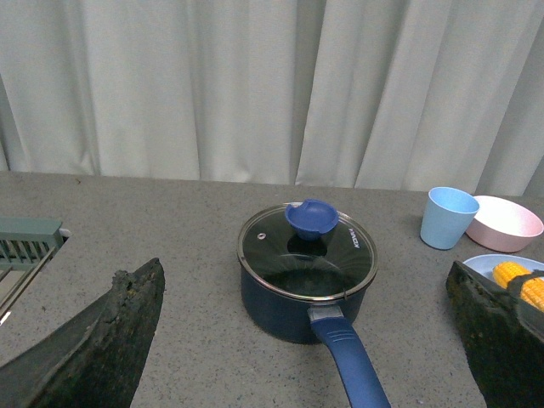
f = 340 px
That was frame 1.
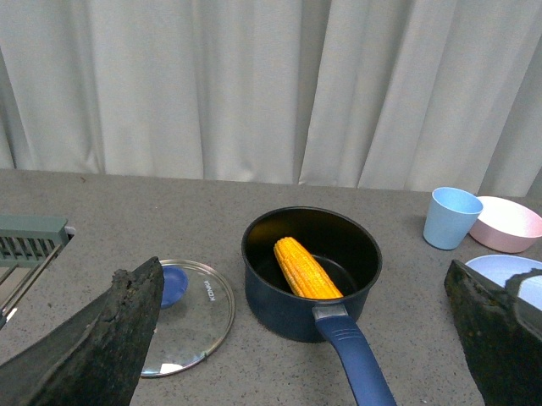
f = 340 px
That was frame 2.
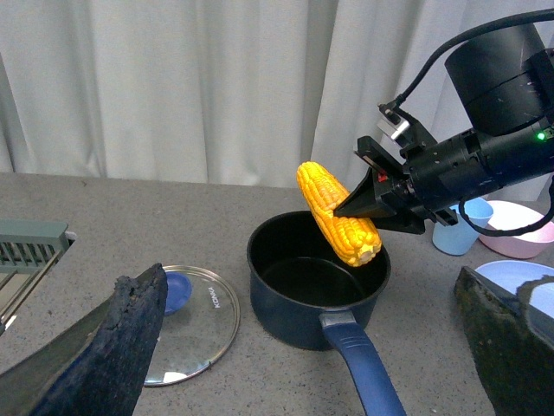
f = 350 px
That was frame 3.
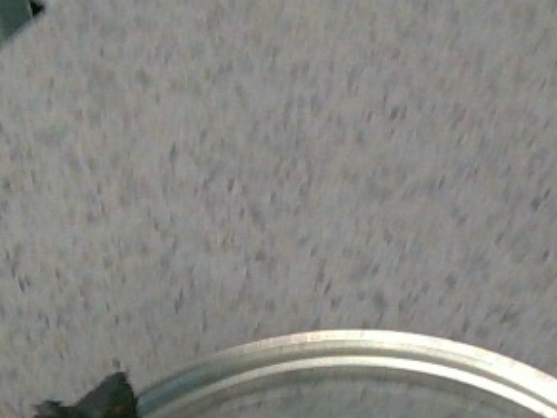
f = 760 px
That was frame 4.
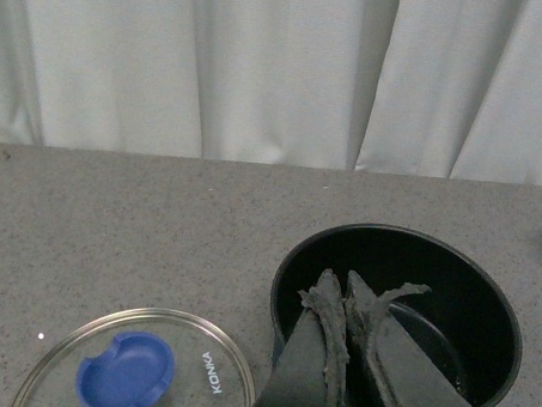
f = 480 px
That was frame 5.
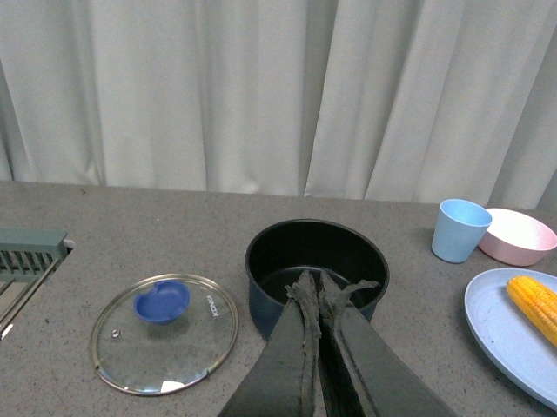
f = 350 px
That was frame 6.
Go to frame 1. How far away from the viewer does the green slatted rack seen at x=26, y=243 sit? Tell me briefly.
55.1 centimeters or so.
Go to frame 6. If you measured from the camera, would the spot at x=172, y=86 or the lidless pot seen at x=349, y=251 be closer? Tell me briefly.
The lidless pot seen at x=349, y=251, I think.
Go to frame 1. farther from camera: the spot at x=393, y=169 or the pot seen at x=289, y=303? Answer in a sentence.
My answer is the spot at x=393, y=169.
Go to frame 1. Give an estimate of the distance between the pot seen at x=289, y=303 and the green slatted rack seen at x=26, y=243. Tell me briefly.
Approximately 46.9 centimeters.
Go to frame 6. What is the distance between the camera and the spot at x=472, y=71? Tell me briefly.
Somewhere near 58.8 centimeters.
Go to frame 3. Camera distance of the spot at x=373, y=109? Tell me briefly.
62.7 centimeters or so.
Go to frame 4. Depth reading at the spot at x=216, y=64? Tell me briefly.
24.1 centimeters or so.
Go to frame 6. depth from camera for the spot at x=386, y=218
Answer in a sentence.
The spot at x=386, y=218 sits about 66.7 centimeters away.
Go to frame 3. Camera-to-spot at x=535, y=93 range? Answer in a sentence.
I'd estimate 23.1 centimeters.
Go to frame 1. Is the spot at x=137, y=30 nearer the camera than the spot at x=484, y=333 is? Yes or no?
no
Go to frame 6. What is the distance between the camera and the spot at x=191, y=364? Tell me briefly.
37.5 centimeters, roughly.
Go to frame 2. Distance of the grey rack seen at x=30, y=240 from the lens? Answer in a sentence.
The depth is 55.5 centimeters.
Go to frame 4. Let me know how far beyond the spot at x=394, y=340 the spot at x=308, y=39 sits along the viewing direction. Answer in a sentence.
The spot at x=308, y=39 is farther by 7.8 centimeters.
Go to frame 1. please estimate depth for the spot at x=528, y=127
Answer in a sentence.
It's roughly 65.2 centimeters from the lens.
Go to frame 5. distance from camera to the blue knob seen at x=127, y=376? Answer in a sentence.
That's 31.5 centimeters.
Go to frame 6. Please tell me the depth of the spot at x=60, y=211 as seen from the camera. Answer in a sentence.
The depth is 61.9 centimeters.
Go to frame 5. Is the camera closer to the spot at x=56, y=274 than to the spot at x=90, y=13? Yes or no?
yes
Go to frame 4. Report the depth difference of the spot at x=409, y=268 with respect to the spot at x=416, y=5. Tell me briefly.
Approximately -7.2 centimeters.
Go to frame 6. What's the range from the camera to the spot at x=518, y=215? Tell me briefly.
62.0 centimeters, roughly.
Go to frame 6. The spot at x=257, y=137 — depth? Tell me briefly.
Close to 64.4 centimeters.
